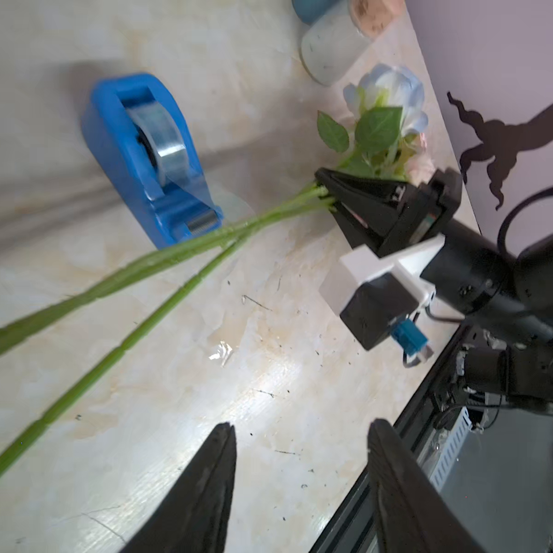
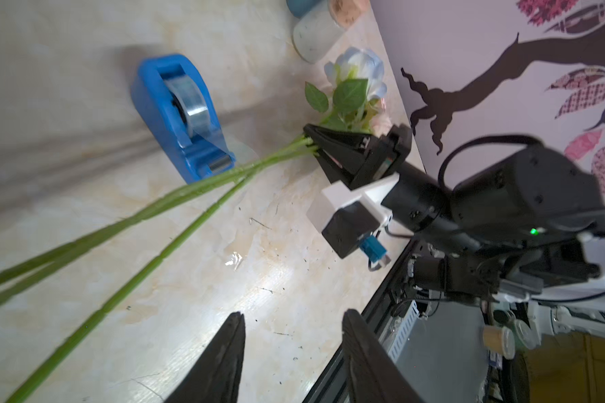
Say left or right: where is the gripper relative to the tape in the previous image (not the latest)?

right

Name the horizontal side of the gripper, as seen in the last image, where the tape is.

left

